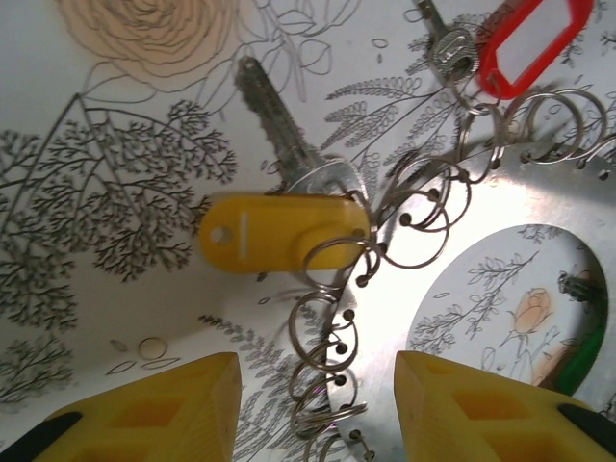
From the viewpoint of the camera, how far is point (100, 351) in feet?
0.331

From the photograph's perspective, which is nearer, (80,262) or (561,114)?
(80,262)

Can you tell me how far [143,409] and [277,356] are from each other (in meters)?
0.051

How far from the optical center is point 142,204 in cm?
9.6

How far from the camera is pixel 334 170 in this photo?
0.109 m

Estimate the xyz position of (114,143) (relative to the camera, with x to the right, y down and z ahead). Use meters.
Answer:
(-0.048, -0.021, 0.091)

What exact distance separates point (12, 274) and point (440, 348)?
0.132 meters

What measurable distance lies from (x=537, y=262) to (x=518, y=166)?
0.039 m

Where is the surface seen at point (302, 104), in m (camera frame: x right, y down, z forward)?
(-0.002, -0.035, 0.102)

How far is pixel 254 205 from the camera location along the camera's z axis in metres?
0.101

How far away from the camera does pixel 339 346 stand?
121 mm

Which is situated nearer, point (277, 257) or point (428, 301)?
point (277, 257)

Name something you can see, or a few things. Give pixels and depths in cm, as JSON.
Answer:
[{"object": "yellow-tagged key", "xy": [283, 231], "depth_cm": 10.5}]

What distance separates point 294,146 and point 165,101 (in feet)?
0.113

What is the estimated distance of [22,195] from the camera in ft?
0.288

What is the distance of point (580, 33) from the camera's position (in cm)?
12.2

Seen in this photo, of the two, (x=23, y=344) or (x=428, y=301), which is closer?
(x=23, y=344)

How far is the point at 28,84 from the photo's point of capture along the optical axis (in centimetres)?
8.3
